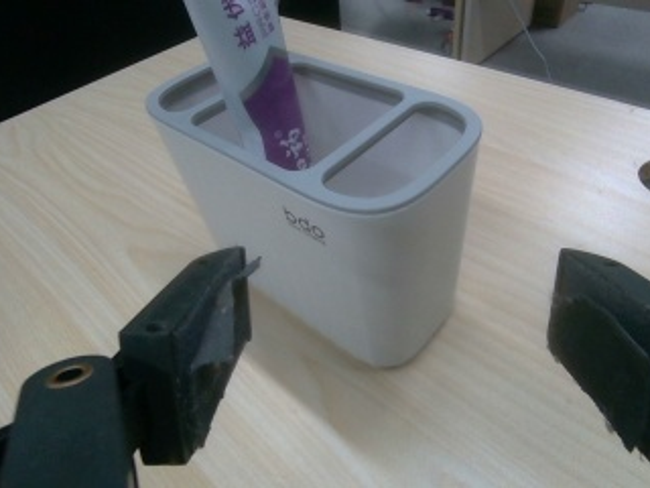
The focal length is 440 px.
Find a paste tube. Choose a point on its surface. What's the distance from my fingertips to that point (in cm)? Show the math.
Where the fingertips would meet: at (393, 269), depth ~ 11.2 cm
Paste tube: at (238, 27), depth ~ 15.7 cm
Ahead = object depth - fingertip depth = 15.7 - 11.2 = 4.5 cm
Right of the fingertips ~ -5.2 cm
Down from the fingertips ~ -8.4 cm
Distance = sqrt(ahead**2 + right**2 + down**2) = sqrt(4.5**2 + (-5.2)**2 + (-8.4)**2) = 10.9 cm
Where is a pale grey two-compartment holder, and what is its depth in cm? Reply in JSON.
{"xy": [352, 224], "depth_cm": 14.7}
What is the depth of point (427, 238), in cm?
16.6
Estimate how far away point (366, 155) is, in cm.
17.4
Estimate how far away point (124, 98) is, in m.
0.456
